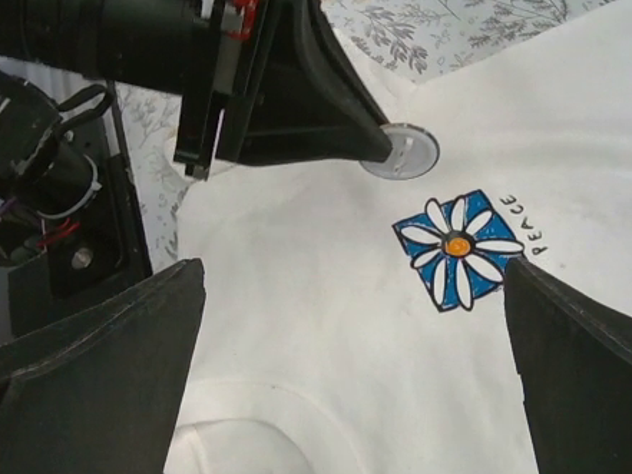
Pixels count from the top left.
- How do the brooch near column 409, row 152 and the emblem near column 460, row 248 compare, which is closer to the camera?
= brooch
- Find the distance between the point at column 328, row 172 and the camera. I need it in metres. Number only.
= 0.443
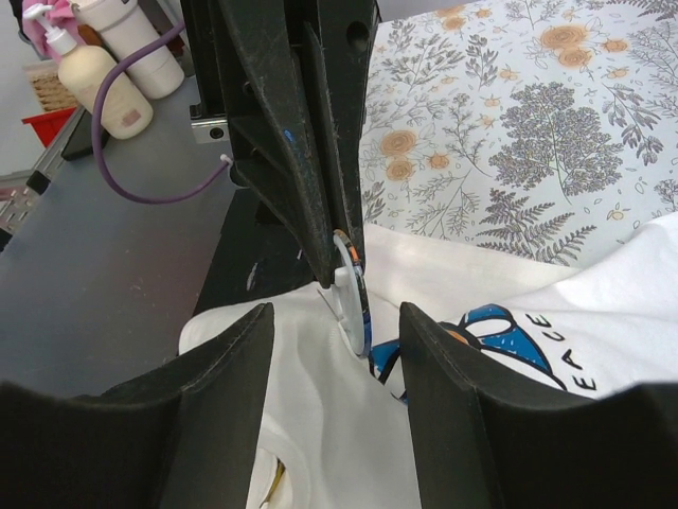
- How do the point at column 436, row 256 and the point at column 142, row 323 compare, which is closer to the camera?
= point at column 436, row 256
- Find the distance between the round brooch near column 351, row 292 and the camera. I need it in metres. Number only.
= 0.133
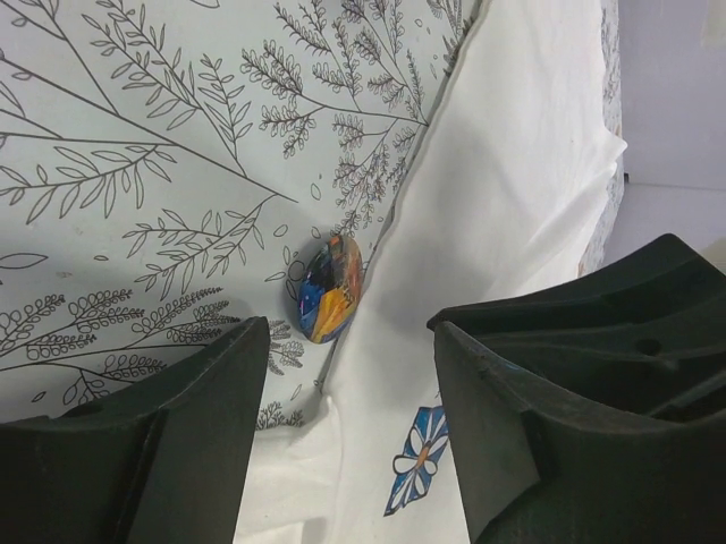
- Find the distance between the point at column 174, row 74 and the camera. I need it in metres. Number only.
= 0.110
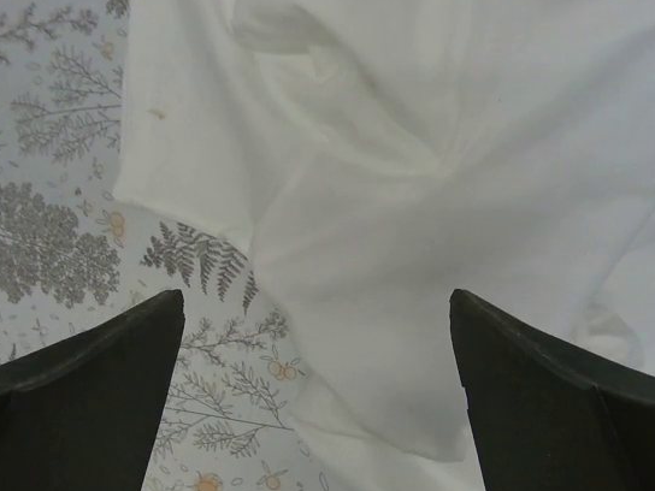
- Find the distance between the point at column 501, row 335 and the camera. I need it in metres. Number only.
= 0.106
